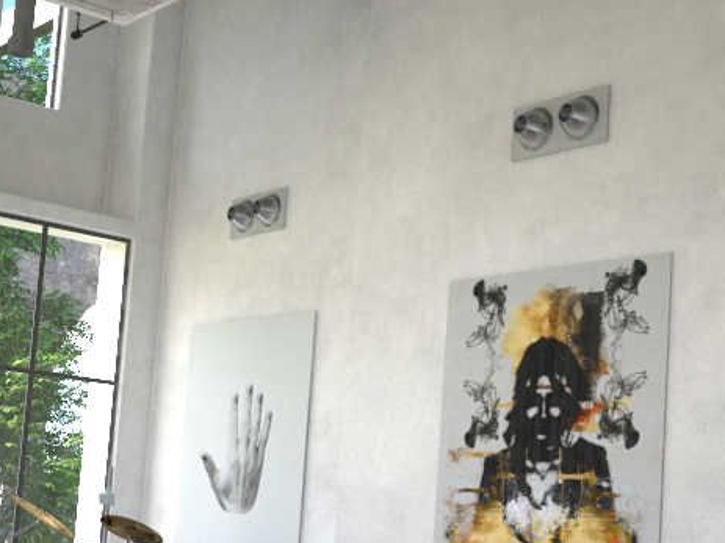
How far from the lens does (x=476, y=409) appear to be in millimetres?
11551

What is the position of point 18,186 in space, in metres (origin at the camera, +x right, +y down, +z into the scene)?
(-4.14, -1.01, 16.46)

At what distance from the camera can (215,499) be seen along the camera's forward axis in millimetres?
15022

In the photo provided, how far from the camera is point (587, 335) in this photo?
10.8 metres

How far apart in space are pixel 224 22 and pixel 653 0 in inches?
274

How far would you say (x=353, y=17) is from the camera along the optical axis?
1463cm

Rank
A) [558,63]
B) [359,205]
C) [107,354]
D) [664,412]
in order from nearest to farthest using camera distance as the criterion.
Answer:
[664,412] < [558,63] < [359,205] < [107,354]

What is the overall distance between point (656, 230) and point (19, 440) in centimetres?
2616

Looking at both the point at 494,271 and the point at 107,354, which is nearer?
the point at 494,271

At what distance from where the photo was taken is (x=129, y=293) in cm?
1640

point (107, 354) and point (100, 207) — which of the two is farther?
point (107, 354)

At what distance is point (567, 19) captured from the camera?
38.0 feet

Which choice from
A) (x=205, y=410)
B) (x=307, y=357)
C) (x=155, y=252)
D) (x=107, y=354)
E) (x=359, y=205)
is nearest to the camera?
(x=359, y=205)

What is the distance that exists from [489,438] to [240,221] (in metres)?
5.05

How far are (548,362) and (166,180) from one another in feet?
23.9

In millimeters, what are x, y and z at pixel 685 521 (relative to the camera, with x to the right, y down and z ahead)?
(2287, 1783, 9790)

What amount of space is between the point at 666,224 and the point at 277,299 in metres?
5.46

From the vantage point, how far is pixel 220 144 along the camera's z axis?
16.2 m

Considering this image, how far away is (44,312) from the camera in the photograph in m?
38.4

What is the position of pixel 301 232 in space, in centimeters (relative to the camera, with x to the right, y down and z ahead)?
(-65, -41, 1469)

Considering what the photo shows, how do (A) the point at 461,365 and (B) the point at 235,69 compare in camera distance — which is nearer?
(A) the point at 461,365

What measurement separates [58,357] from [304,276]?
2320cm

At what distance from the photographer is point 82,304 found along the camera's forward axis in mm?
39170
